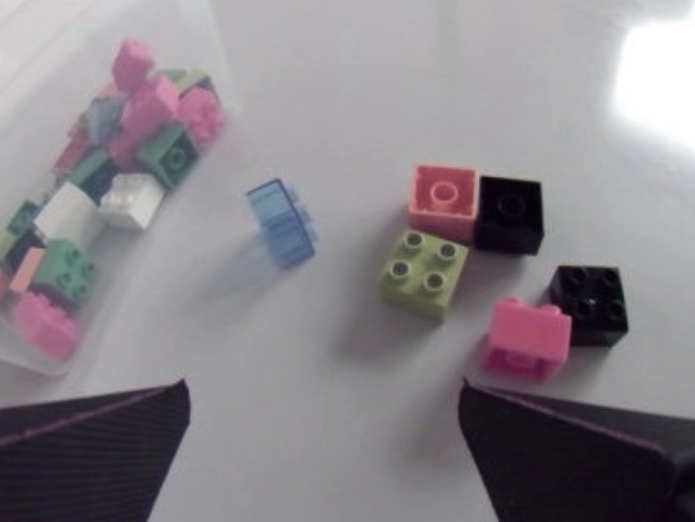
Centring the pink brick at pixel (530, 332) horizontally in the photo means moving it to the left.
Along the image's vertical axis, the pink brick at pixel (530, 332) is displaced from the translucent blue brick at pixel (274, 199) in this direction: down.
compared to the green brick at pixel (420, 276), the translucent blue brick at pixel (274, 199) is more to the left in this shot.
